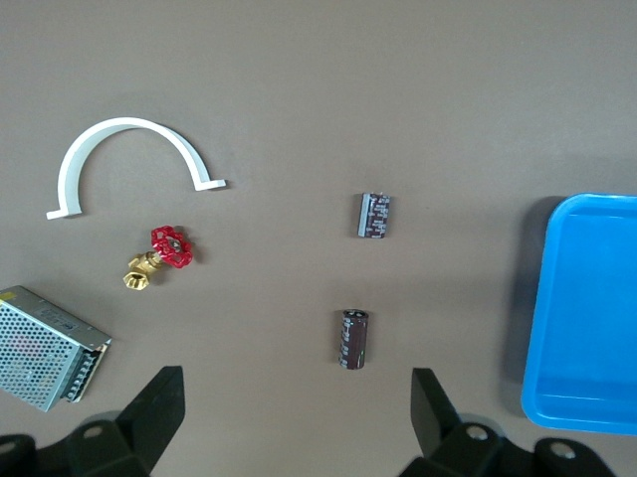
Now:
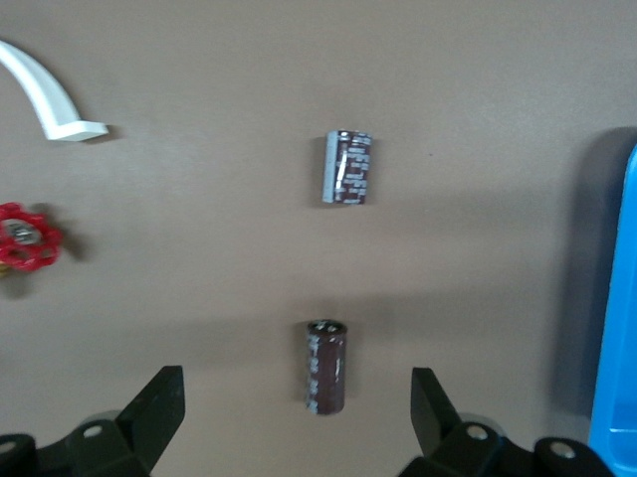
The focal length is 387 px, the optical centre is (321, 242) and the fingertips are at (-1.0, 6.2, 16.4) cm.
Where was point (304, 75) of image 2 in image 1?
[349, 155]
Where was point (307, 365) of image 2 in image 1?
[342, 337]
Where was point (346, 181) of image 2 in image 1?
[373, 224]
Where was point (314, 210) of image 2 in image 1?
[351, 239]
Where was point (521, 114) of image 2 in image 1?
[486, 185]
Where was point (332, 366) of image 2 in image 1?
[358, 338]
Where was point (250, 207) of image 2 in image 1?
[311, 235]
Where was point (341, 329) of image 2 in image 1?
[365, 315]
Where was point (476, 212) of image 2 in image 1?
[455, 245]
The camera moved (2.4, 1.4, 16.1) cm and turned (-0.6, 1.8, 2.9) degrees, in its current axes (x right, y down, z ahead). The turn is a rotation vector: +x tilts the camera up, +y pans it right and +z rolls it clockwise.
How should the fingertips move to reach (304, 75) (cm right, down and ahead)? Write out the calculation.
Same point in image 1: (349, 155)
Lens distortion: small
Without the rotation = (349, 155) rotated by (0.6, -1.8, -2.9) degrees = (332, 150)
Disparity in y = 150 − 75 = 75 px
Pixels from centre = 150 − 242 = -92 px
Depth = (focal length × move down − pixels from centre × move ahead) ÷ disparity = (387 × 1.4 − (-92) × 16.1) ÷ 75 = (541.8 − (-1481.2)) ÷ 75 = 2023 ÷ 75 = 27.0 cm
Right of the camera ≈ -1.2 cm
Down from the camera ≈ -11.8 cm
Offset = (right, down, depth) − fingertips = (-1.2, -11.8, 27.0) − (-1.0, 6.2, 16.4) = (-0.2, -18.0, 10.6) cm
Between the fingers? no
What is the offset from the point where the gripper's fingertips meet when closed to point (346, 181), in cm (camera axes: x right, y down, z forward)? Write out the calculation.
Same point in image 1: (373, 224)
Lens distortion: small
Without the rotation = (373, 224) rotated by (0.6, -1.8, -2.9) degrees = (360, 218)
Disparity in y = 218 − 181 = 37 px
Pixels from centre = 218 − 242 = -24 px
Depth = (focal length × move down − pixels from centre × move ahead) ÷ disparity = (387 × 1.4 − (-24) × 16.1) ÷ 37 = (541.8 − (-386.4)) ÷ 37 = 928.2 ÷ 37 = 25.1 cm
Right of the camera = (x − centre x) × depth ÷ focal length = (346 − 321) × 25.1 ÷ 387 = 1.6 cm
Down from the camera = (y − centre y) × depth ÷ focal length = (181 − 242) × 25.1 ÷ 387 = -4.0 cm
Offset = (right, down, depth) − fingertips = (1.6, -4.0, 25.1) − (-1.0, 6.2, 16.4) = (2.6, -10.2, 8.7) cm
Between the fingers? no
